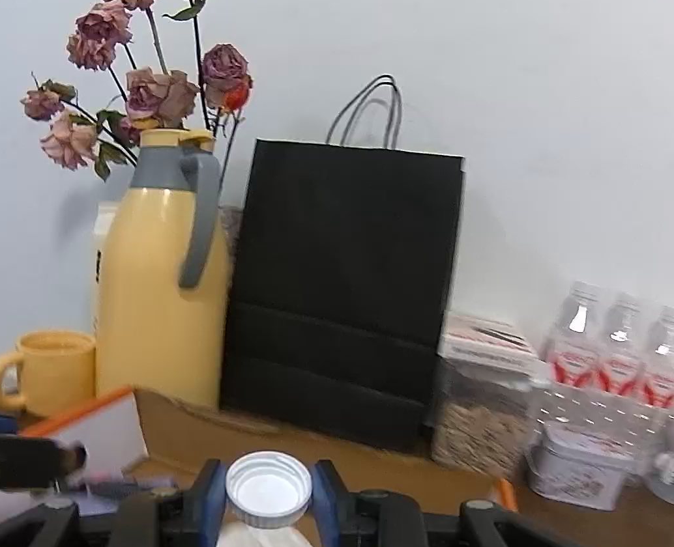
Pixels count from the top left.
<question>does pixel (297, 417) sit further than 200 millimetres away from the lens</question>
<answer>yes</answer>
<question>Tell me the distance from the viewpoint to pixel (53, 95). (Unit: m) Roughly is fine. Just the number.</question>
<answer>0.58</answer>
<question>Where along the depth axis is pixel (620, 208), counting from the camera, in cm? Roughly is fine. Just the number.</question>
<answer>54</answer>
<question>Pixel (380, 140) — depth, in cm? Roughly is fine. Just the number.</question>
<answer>63</answer>
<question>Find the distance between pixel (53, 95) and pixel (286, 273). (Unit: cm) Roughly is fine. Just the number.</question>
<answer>44</answer>
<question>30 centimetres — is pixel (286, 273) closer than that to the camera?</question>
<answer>no</answer>
